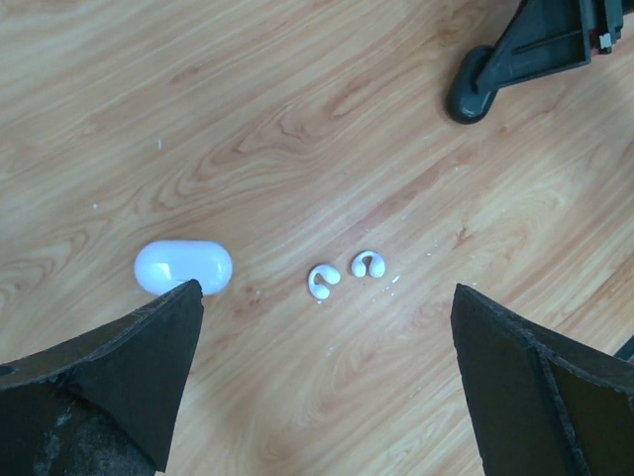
> Estimate the distance that separates the spot at pixel column 176, row 24 and the white charging case at column 182, row 267. Give it in cm.
Around 18.5 centimeters, point to point.
> How far away from the viewer does the white charging case at column 182, row 267 sit, in cm?
I'd estimate 30.5 centimeters.
> What's the camera depth reading for the spot at pixel column 471, row 32, in cm?
39.3 centimeters from the camera.
> Find the depth of the spot at pixel column 30, row 222. Give it in cm.
It's roughly 30.3 centimeters from the lens.
> How far off is the spot at pixel column 110, row 200 from whoever took this picture, in cm?
Estimated at 31.6 centimeters.
> When you look at this photo, can you tell me which of the two, the spot at pixel column 389, row 44 or the spot at pixel column 110, row 346, is positioned farther away from the camera that took it?
The spot at pixel column 389, row 44.
> From where this photo was taken, how far away is the spot at pixel column 176, row 24, in cm?
Roughly 32.9 centimeters.
> Judging from the image, how far is the spot at pixel column 110, row 200 from the spot at pixel column 471, row 32, in cm?
roughly 34.5 centimeters
